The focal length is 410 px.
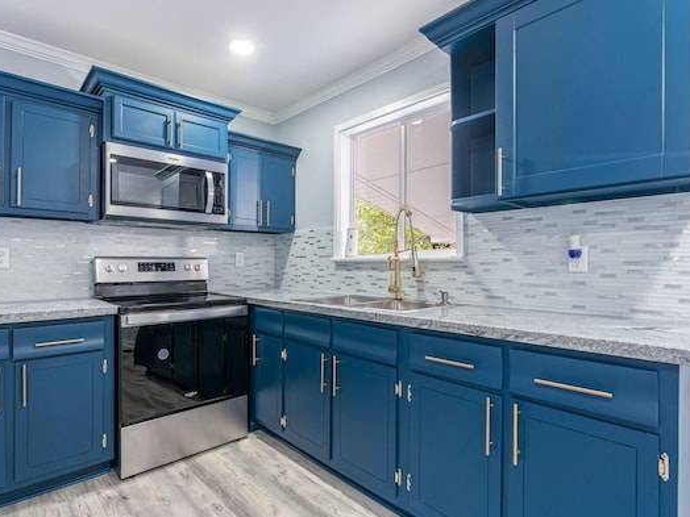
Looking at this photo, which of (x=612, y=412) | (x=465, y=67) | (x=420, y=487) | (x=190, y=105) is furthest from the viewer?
(x=190, y=105)

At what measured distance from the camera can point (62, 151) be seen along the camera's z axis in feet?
7.52

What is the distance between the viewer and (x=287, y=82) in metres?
3.10

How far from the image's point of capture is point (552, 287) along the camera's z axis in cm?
200

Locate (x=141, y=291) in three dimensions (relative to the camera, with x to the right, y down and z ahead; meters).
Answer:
(-1.42, 0.23, 2.81)

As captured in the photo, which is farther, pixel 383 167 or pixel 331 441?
pixel 383 167

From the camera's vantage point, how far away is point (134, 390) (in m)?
2.20

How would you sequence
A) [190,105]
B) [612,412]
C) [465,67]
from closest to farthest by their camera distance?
[612,412]
[465,67]
[190,105]

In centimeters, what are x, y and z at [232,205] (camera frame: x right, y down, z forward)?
(-86, -40, 309)

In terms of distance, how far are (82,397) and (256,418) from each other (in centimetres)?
108

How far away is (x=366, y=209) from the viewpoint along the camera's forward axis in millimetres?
3146

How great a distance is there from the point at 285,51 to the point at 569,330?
2.30 meters

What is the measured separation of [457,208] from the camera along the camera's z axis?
214 cm

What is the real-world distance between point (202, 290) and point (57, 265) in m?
0.97

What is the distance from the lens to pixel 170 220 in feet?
8.63

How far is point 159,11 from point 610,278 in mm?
2574

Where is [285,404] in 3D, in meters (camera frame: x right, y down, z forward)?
(-0.37, 0.90, 2.51)

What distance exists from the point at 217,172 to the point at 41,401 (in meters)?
1.70

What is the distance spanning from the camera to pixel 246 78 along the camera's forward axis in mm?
3016

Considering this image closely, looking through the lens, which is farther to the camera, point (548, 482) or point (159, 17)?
point (159, 17)

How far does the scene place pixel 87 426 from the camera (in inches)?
82.7

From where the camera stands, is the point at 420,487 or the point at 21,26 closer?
the point at 420,487

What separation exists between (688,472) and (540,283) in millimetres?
932
